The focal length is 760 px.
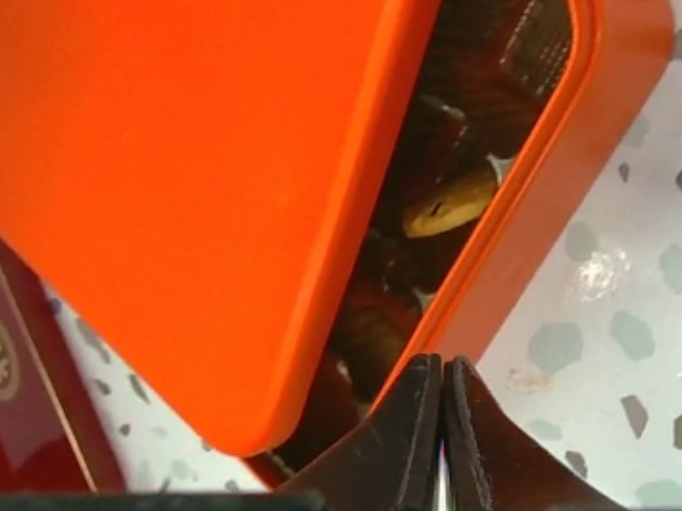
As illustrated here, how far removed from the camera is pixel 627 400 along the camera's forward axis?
0.221 metres

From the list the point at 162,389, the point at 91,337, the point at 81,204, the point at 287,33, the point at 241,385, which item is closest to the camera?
the point at 287,33

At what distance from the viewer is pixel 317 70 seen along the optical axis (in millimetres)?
177

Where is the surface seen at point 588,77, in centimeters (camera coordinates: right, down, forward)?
(5.2, -3.7, 15.4)

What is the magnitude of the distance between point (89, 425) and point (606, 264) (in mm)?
296

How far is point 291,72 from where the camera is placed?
0.600 ft

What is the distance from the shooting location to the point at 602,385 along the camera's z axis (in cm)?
22.5

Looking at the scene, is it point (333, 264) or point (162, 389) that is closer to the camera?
point (333, 264)

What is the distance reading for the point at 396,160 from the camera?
0.680 ft

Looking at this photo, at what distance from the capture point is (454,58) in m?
0.210

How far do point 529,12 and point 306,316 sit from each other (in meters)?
0.104

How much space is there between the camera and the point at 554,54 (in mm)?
205

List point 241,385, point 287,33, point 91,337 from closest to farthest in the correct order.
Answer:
point 287,33, point 241,385, point 91,337

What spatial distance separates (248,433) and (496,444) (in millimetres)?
124

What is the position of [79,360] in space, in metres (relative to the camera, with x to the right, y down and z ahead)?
(-0.135, 0.055, 0.415)

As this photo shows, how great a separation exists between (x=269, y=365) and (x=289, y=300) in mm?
20

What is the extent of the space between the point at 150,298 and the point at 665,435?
159mm

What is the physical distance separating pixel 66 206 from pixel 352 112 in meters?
0.129

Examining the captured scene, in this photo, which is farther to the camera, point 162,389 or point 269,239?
point 162,389

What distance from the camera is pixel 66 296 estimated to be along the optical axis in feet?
0.877

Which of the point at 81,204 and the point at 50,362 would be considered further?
the point at 50,362

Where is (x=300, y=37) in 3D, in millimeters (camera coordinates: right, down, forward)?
(-9, -50, 180)

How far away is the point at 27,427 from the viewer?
0.467m
